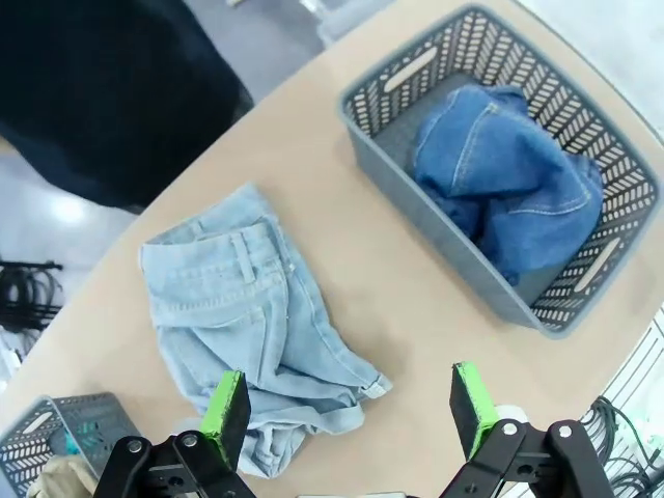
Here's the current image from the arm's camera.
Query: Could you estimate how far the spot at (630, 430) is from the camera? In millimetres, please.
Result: 471 millimeters
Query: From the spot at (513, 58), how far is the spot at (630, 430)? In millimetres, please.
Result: 658 millimeters
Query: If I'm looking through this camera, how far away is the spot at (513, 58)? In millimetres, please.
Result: 354 millimeters
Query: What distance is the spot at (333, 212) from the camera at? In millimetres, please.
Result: 441 millimeters
